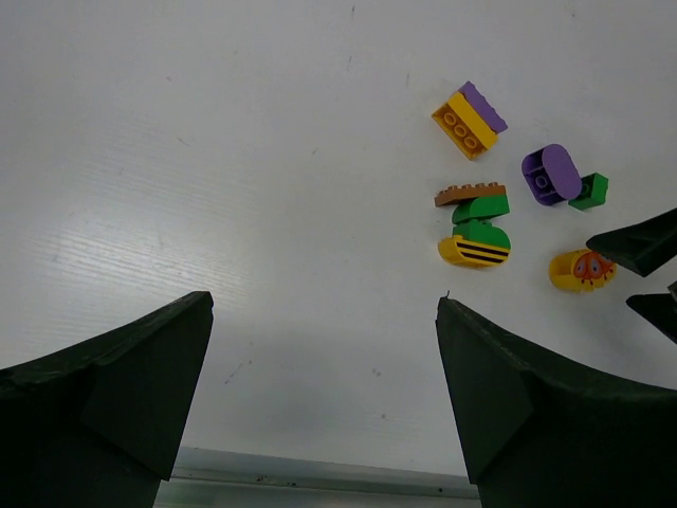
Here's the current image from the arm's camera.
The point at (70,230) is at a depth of 321 mm.
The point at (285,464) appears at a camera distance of 352 mm.
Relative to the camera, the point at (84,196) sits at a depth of 326 mm.
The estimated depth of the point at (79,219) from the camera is 324 mm.
